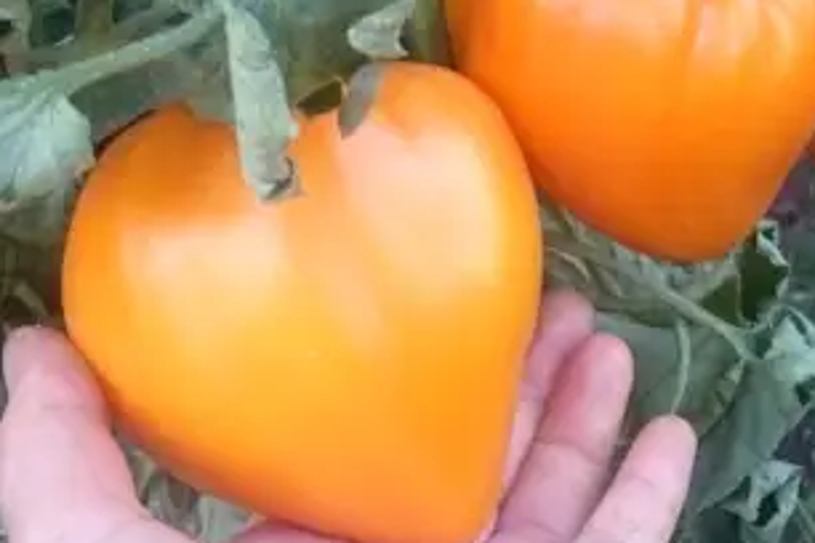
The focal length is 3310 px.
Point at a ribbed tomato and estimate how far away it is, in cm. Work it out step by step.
Pixel: (320, 312)
Edge pixels: (70, 248), (523, 360)
Apparent size = √((523 − 70)² + (360 − 248)²) = 467 px
Real size ≈ 9.9 cm
Distance = focal length × real size / apparent size = 3310 × 9.9 / 467 = 70.2 cm
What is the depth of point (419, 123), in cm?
70.0
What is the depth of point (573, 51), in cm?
71.9
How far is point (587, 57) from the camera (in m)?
0.72
